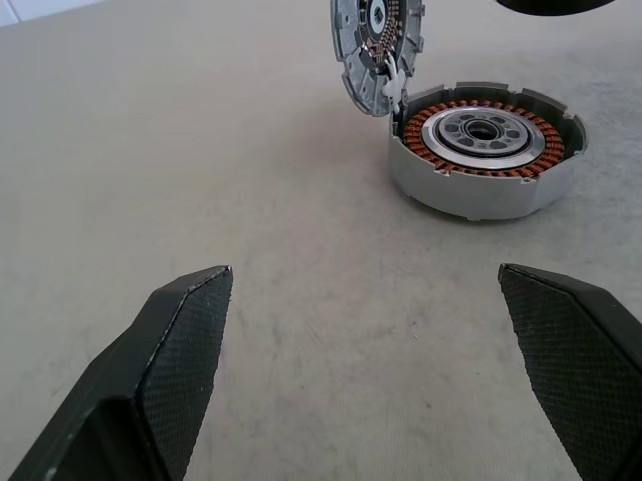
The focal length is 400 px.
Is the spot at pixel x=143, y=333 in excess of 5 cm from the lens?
yes
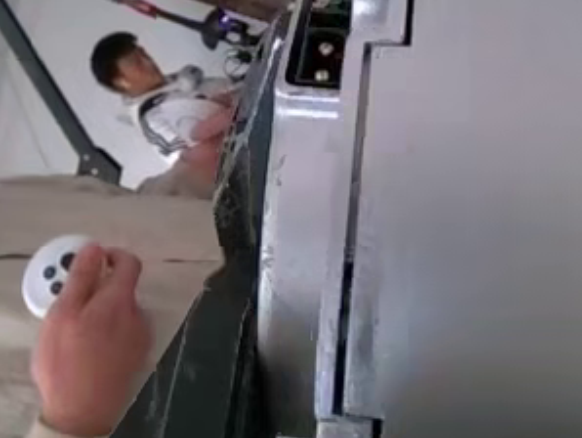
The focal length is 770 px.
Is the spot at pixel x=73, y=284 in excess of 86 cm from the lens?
no
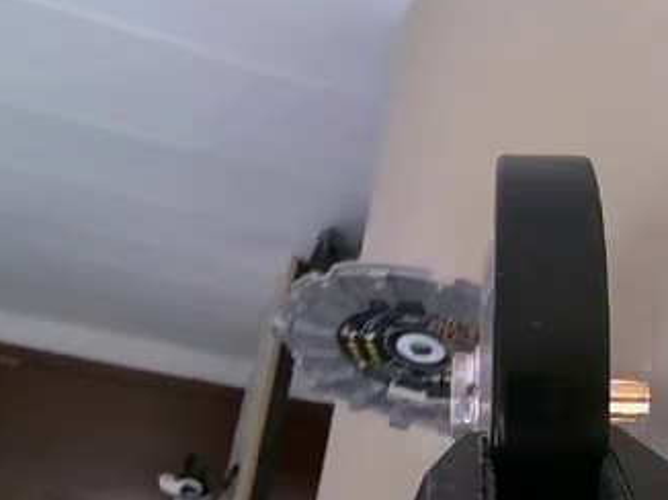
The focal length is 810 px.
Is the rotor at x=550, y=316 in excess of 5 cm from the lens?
yes
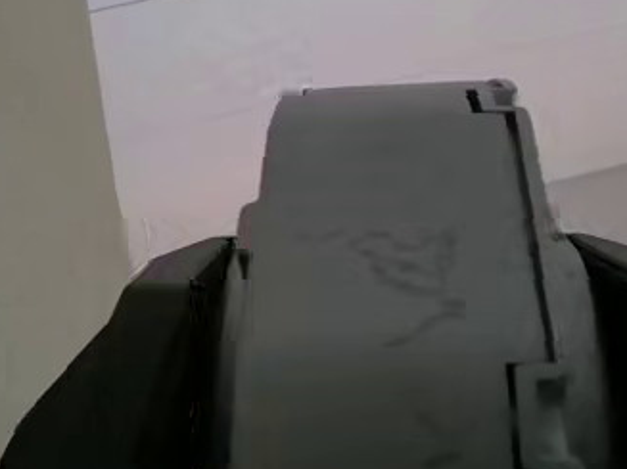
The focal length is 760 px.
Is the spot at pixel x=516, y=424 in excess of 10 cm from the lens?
no
